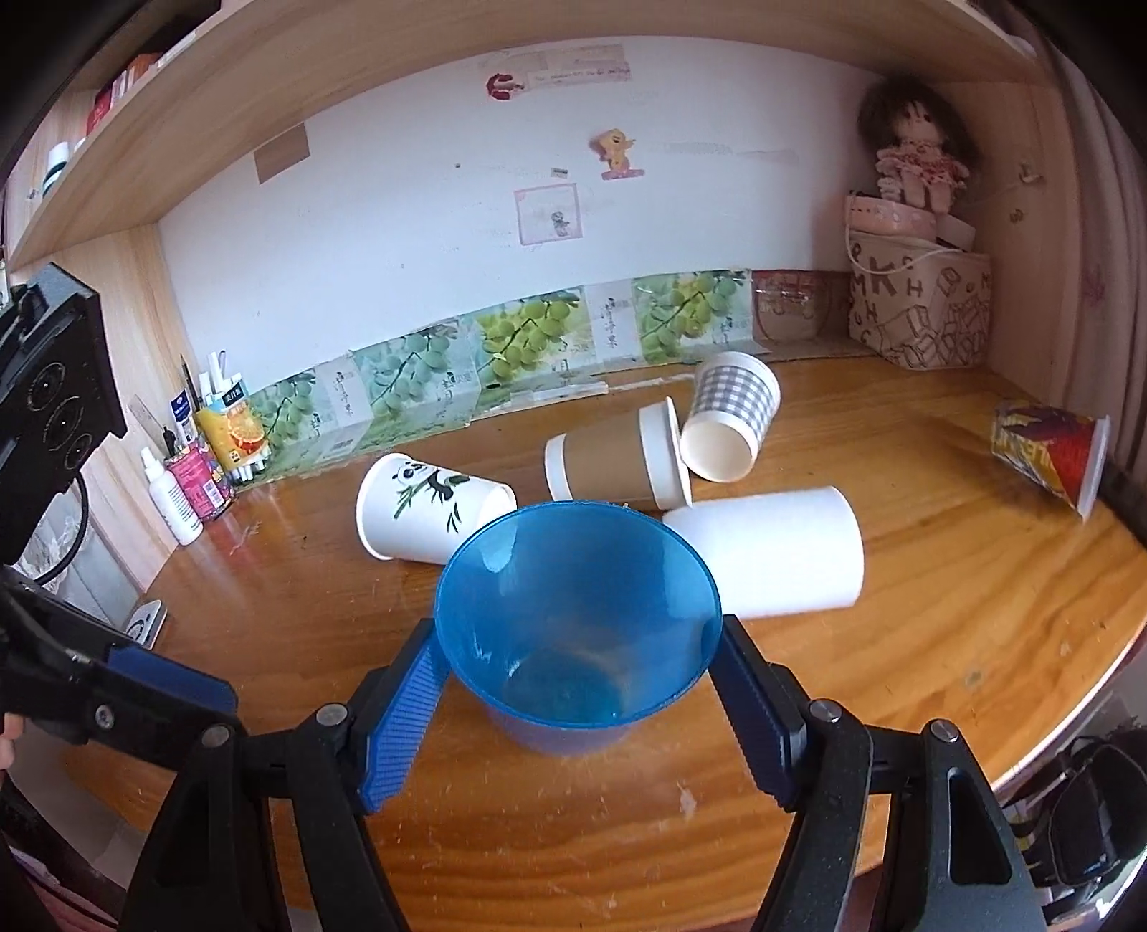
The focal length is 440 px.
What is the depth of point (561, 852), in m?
0.133
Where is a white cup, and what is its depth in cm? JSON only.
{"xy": [774, 560], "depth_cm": 17.3}
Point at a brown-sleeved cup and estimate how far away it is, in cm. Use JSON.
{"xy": [616, 459], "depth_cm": 25.8}
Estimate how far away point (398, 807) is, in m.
0.153
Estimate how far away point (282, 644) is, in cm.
24.4
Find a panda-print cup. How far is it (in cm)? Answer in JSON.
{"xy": [430, 510], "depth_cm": 24.2}
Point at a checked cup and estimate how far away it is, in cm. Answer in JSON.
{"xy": [731, 416], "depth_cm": 27.3}
